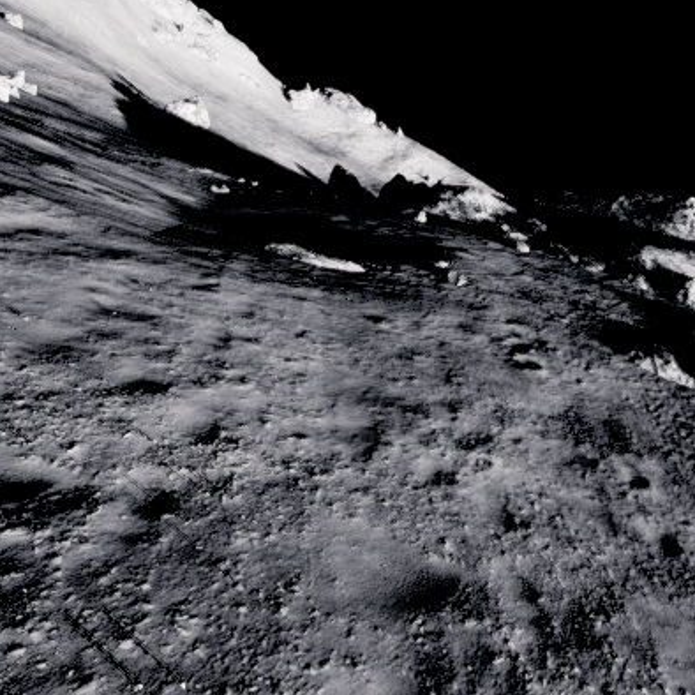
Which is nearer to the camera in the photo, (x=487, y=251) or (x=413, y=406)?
(x=413, y=406)

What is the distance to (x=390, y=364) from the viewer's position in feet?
36.5

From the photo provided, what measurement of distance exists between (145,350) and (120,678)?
470 centimetres

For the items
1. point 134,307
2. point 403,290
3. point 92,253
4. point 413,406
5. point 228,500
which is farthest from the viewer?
point 403,290

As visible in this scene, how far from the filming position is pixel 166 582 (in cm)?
486

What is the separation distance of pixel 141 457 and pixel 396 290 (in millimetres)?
11354

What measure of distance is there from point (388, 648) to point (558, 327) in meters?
15.6

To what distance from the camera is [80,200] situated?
13.4 meters

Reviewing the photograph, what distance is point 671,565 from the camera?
27.1 ft

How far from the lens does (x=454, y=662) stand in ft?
16.6

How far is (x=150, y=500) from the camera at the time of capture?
5.66 m

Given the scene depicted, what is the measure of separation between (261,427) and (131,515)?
223cm

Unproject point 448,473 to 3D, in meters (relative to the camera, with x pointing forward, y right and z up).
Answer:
(8.15, 1.49, -1.82)

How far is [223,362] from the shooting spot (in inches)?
337

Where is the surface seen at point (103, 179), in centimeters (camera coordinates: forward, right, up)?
(1699, -708, 496)

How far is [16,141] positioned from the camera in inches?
616

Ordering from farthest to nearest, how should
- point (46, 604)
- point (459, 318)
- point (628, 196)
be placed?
point (628, 196), point (459, 318), point (46, 604)

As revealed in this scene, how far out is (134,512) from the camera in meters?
5.47

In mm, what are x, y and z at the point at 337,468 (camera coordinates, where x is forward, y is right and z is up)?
(7221, -100, -1518)

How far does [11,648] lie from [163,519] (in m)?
1.62

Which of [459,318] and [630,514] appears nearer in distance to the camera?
[630,514]

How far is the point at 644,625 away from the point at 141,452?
616 centimetres

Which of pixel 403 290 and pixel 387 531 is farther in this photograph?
pixel 403 290
